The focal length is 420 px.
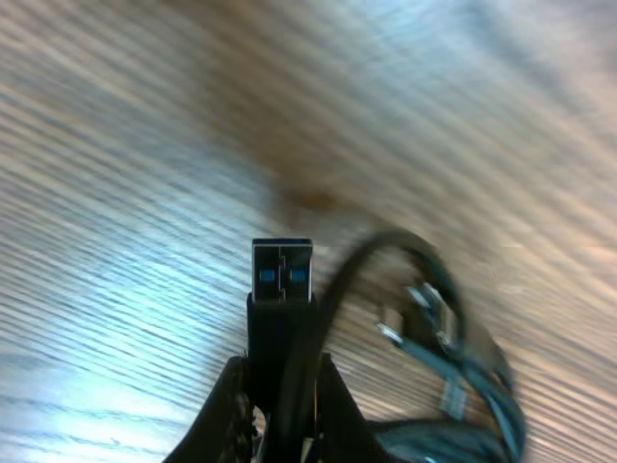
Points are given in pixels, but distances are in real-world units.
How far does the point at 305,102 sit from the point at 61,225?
77 mm

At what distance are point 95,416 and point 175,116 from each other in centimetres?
11.4

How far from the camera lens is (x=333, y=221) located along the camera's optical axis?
0.12m

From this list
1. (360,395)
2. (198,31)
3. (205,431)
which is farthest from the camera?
(360,395)

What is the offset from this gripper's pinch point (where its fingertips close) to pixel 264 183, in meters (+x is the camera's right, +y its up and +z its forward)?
(-0.006, 0.047, 0.021)

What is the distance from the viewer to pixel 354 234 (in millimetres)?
125

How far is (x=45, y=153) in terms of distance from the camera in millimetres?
106

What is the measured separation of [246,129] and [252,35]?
0.02m

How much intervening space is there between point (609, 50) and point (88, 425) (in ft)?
0.66

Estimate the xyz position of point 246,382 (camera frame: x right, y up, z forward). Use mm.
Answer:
(-12, -29, 80)

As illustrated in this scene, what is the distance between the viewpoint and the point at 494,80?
0.361 feet

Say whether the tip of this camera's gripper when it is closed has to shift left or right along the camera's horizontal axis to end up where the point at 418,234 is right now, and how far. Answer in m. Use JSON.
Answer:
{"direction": "right", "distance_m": 0.039}

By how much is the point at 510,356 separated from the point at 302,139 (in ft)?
0.36

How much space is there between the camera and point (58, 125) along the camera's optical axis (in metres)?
0.10

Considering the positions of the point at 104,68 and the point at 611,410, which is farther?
the point at 611,410

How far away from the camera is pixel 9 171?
0.352 feet

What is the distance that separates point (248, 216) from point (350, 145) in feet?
0.11

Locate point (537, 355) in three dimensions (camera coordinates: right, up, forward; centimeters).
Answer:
(8.2, -4.5, 15.3)

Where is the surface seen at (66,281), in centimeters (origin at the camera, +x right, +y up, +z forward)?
(-7.4, -1.5, 12.3)

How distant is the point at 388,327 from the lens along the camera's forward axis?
0.462 feet

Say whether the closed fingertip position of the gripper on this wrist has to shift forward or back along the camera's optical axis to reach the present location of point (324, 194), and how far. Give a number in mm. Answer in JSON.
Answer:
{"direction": "forward", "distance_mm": 24}

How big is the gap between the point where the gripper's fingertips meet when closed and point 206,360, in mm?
55

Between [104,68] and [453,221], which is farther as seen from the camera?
[453,221]

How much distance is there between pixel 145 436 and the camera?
6.04 inches

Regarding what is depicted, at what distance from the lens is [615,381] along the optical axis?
162 millimetres

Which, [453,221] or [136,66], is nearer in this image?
[136,66]

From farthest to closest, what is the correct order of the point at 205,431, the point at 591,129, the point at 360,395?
the point at 360,395 > the point at 591,129 > the point at 205,431
